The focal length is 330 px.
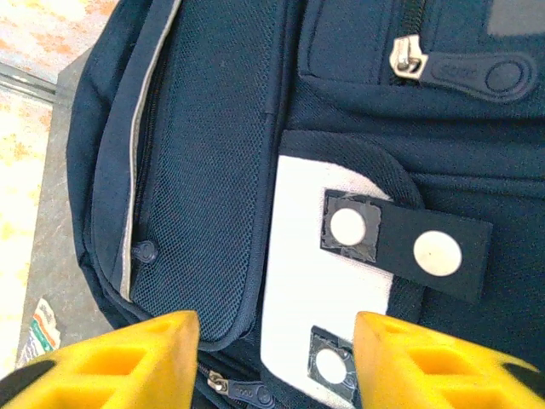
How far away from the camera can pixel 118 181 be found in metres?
0.224

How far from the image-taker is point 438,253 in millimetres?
103

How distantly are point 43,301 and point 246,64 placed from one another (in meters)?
0.478

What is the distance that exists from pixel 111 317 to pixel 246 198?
0.168 meters

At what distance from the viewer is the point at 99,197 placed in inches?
9.47

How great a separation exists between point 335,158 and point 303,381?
0.101m

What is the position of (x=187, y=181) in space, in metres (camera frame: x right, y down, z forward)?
(-0.050, -0.011, 0.190)

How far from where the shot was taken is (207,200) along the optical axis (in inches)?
7.02

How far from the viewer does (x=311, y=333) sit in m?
0.144

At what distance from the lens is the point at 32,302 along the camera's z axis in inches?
19.25

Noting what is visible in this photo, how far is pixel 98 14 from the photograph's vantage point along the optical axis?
43.7cm

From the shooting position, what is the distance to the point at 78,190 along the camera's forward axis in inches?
10.63

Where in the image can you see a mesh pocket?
(204, 196)

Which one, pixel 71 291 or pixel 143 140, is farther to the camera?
pixel 71 291

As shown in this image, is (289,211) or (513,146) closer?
(513,146)

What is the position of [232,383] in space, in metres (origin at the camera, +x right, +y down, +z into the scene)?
(-0.024, 0.099, 0.179)

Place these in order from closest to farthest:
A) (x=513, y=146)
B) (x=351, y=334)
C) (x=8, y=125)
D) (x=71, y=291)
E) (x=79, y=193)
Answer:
(x=513, y=146) → (x=351, y=334) → (x=79, y=193) → (x=71, y=291) → (x=8, y=125)

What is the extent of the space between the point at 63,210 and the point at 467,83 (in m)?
0.517
